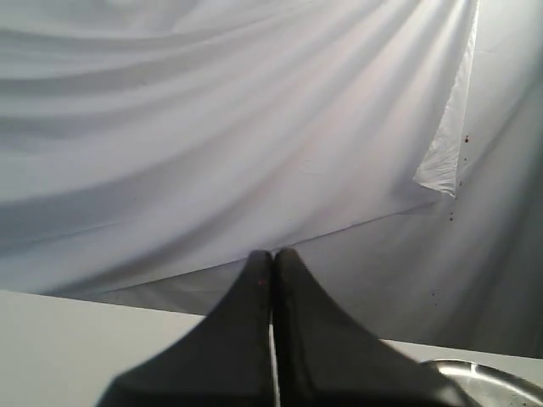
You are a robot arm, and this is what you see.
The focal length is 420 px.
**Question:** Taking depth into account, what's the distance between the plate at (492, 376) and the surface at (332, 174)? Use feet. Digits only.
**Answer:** 2.3

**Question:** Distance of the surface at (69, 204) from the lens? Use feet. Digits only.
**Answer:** 3.6

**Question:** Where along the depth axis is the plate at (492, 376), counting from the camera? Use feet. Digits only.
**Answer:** 2.2

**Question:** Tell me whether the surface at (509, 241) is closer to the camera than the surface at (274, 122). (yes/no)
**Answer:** no

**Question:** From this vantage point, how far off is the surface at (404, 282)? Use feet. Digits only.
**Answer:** 4.5

